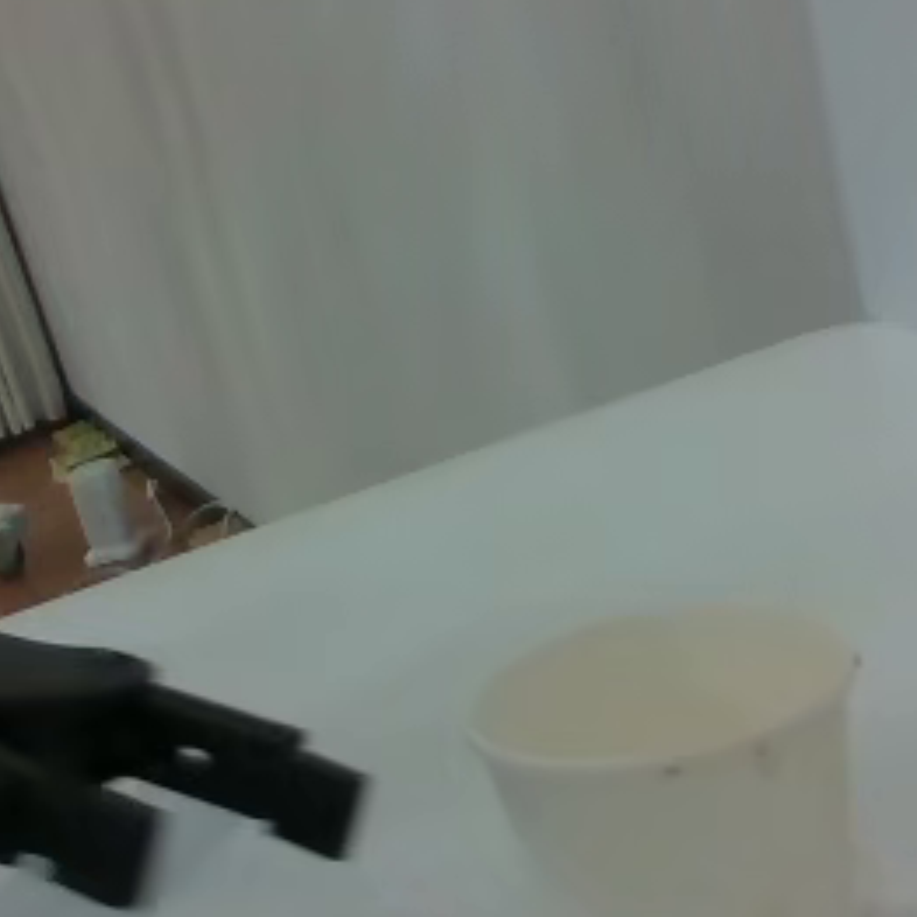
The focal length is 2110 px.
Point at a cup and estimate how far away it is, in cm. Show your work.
Pixel: (680, 848)
Endpoints: (536, 866), (855, 858)
Apparent span = √((855 − 536)² + (866 − 858)²) = 319 px
Physical span ≈ 6.0 cm
Depth = focal length × physical span / apparent span = 2110 × 6.0 / 319 = 39.7 cm
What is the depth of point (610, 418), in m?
0.878
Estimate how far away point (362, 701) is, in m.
0.653
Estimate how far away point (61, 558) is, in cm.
393.2
